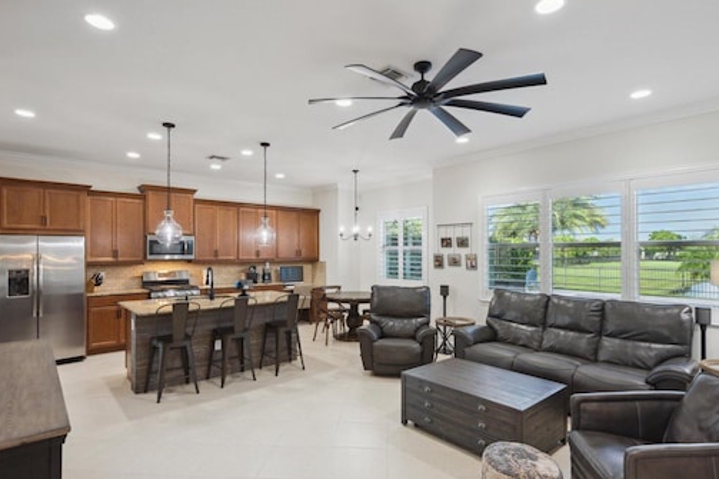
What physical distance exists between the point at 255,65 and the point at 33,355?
250 centimetres

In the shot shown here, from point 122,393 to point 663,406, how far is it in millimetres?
4869

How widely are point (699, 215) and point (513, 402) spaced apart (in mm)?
2858

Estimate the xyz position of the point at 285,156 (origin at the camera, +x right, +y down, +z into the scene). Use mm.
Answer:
(-1114, -1242, 5907)

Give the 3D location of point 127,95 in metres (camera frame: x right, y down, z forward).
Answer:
(-2.10, -1.31, 3.59)

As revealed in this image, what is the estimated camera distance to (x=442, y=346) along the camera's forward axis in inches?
230

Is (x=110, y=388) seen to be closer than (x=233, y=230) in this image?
Yes

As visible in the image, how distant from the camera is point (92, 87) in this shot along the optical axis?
343 centimetres

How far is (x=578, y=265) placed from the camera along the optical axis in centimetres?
472

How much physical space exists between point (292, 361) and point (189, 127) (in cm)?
329

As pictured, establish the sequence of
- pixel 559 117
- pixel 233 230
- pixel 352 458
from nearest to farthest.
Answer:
pixel 352 458, pixel 559 117, pixel 233 230

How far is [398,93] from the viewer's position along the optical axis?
3.45 m

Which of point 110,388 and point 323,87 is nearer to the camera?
point 323,87

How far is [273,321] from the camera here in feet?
17.5

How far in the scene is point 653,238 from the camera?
4.15 m

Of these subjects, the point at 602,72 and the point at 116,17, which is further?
the point at 602,72

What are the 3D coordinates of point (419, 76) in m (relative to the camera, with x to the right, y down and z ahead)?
(0.49, -1.32, 3.20)

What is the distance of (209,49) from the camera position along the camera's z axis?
9.18 ft

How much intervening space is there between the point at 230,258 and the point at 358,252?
2.65m

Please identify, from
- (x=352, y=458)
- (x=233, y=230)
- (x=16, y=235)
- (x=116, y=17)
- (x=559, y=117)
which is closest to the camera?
(x=116, y=17)

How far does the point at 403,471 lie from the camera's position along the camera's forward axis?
2.74 m

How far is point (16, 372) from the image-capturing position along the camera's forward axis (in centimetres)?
214

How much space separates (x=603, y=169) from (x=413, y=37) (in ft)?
10.3
